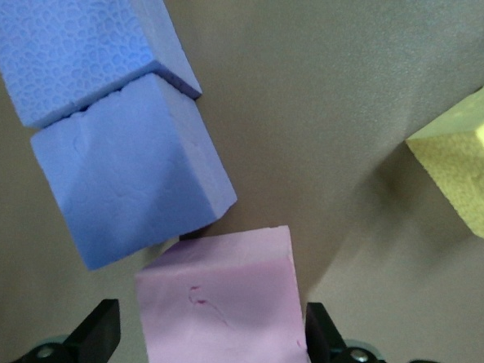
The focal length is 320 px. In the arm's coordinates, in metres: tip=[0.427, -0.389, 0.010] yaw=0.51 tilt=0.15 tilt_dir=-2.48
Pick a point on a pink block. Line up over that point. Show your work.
Pink block: at (219, 301)
Going straight down, the gripper lands at: (213, 318)
Offset right in the picture ≈ 0.012 m
Offset up in the picture ≈ 0.028 m
Picture right, in the arm's axes = (cos(yaw), sin(yaw)) = (cos(0.51), sin(0.51)) = (0.873, 0.488)
Picture up, in the arm's axes = (-sin(yaw), cos(yaw)) = (-0.488, 0.873)
Move = offset right * picture right + offset up * picture up = 0.012 * (0.873, 0.488) + 0.028 * (-0.488, 0.873) = (-0.003, 0.030) m
Goal = tip + move = (0.427, -0.389) + (-0.003, 0.030) = (0.424, -0.359) m
Length of the move = sqrt((-0.003)^2 + 0.030^2) = 0.030 m
Lined up to begin with (within 0.02 m)? 0.030 >= 0.02, so no
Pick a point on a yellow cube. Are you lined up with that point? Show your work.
Yellow cube: at (453, 147)
Going straight down, the gripper lands at: (213, 318)
Offset right in the picture ≈ 0.098 m
Offset up in the picture ≈ 0.084 m
Picture right, in the arm's axes = (cos(yaw), sin(yaw)) = (cos(0.51), sin(0.51)) = (0.873, 0.488)
Picture up, in the arm's axes = (-sin(yaw), cos(yaw)) = (-0.488, 0.873)
Move = offset right * picture right + offset up * picture up = 0.098 * (0.873, 0.488) + 0.084 * (-0.488, 0.873) = (0.045, 0.121) m
Goal = tip + move = (0.427, -0.389) + (0.045, 0.121) = (0.472, -0.268) m
Length of the move = sqrt(0.045^2 + 0.121^2) = 0.129 m
Lined up (within 0.02 m)? 0.129 >= 0.02, so no
